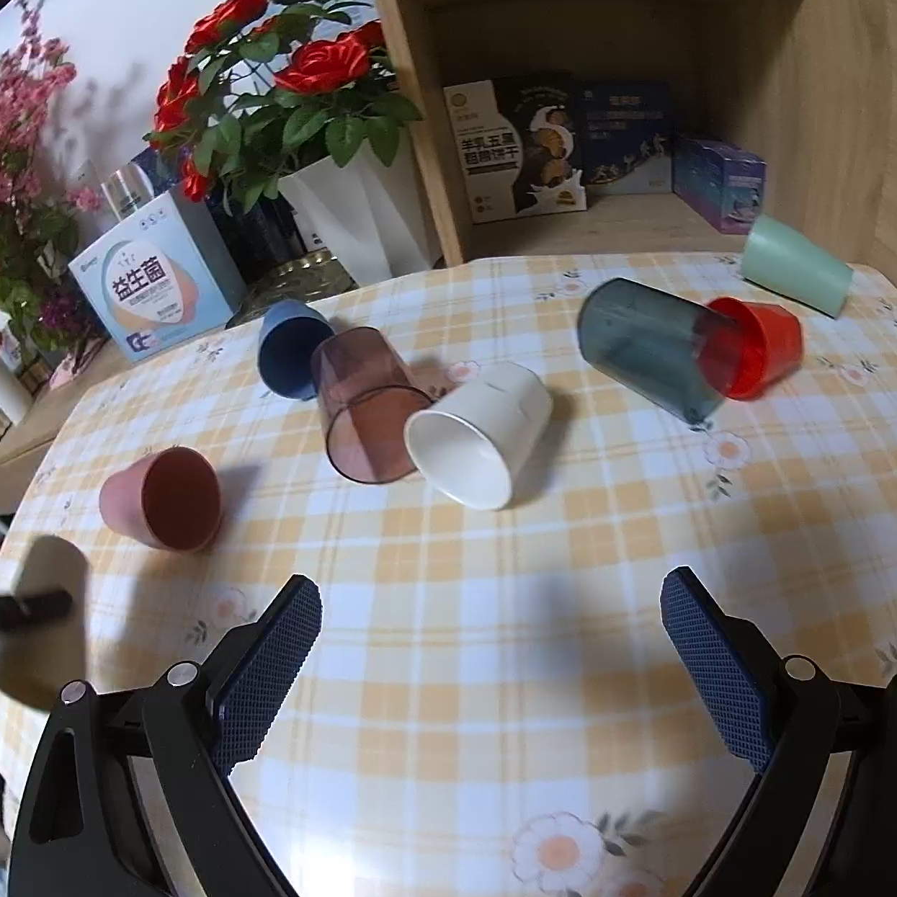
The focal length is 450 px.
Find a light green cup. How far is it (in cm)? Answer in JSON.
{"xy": [780, 259], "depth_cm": 30.9}
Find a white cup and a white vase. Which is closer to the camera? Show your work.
White cup: at (456, 439), depth ≈ 24.9 cm
White vase: at (368, 214), depth ≈ 40.9 cm
Depths: 24.9 < 40.9
Answer: white cup
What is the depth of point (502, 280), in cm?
41.9
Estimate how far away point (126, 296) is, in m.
0.51
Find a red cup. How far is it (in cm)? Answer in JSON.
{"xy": [772, 331], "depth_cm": 22.6}
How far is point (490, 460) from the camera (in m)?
0.25
